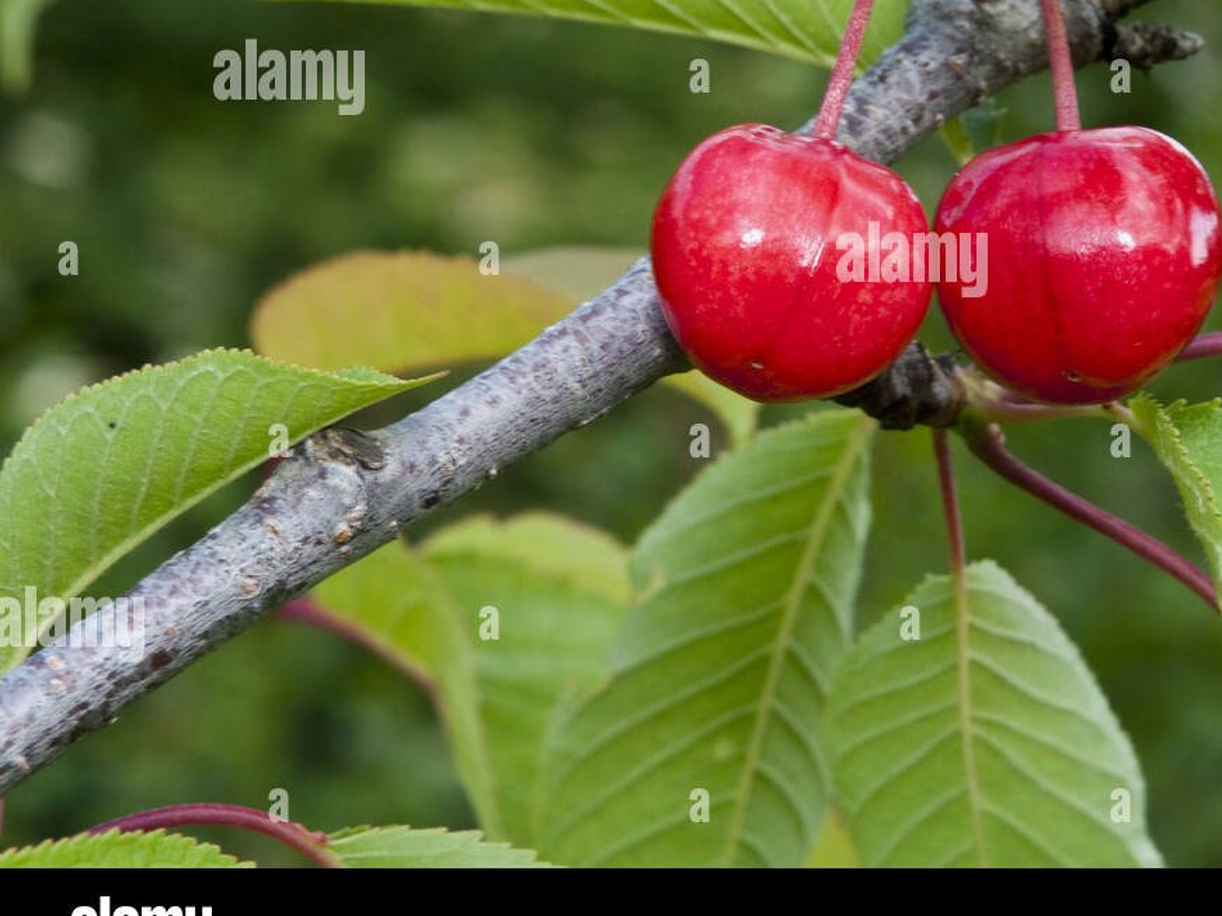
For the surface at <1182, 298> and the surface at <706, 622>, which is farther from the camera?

surface at <706, 622>

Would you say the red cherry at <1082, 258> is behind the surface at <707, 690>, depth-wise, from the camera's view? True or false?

False

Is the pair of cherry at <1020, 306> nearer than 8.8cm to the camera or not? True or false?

False

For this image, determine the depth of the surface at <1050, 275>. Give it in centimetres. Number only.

17.2

